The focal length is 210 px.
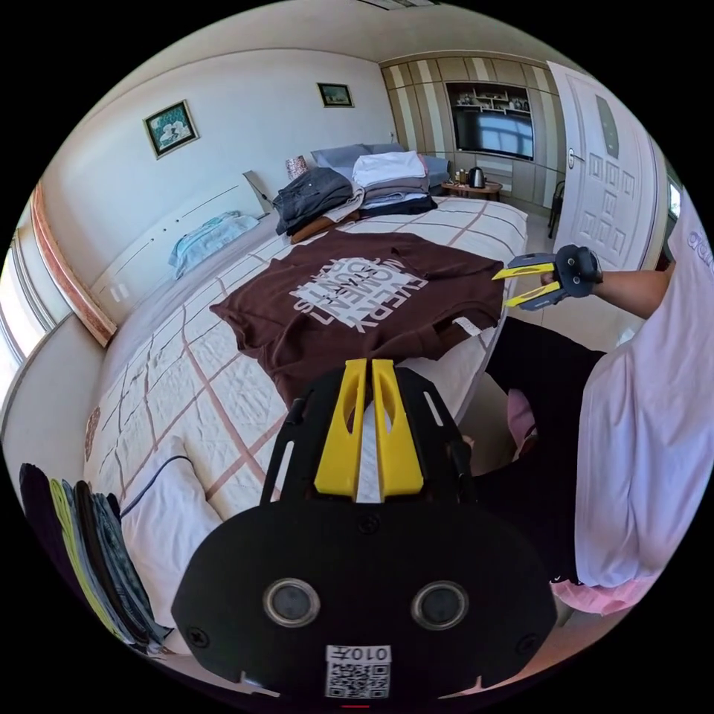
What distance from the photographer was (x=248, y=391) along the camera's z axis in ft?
1.100

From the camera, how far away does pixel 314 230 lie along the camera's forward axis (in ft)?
2.502

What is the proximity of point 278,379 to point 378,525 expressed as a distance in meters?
0.291

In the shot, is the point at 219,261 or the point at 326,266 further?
the point at 219,261

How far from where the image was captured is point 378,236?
1.926 feet

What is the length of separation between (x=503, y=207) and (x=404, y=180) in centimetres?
47.2

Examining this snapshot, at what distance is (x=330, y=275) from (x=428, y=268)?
0.243 meters

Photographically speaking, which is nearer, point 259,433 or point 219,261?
point 259,433

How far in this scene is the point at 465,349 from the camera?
0.344m

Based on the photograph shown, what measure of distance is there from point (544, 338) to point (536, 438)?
0.812 ft

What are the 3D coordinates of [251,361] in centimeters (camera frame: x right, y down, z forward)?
(-21.6, -0.6, 38.2)

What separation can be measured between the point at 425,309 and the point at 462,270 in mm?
164

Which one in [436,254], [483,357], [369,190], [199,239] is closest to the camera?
[483,357]

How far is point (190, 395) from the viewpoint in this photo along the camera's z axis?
1.212 feet

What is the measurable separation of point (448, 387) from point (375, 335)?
14.5 cm

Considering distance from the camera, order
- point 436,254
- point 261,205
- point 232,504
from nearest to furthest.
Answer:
point 232,504
point 436,254
point 261,205

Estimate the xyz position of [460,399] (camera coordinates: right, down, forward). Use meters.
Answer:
(0.171, 0.061, 0.330)

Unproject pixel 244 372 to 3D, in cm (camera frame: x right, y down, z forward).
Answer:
(-22.3, 1.7, 36.6)

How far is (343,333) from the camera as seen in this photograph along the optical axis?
0.360 meters

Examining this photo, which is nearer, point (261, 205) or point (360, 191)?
point (360, 191)

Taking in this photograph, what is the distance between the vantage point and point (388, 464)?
0.068 meters

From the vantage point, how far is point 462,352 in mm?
338

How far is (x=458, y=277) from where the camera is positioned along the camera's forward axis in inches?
16.11
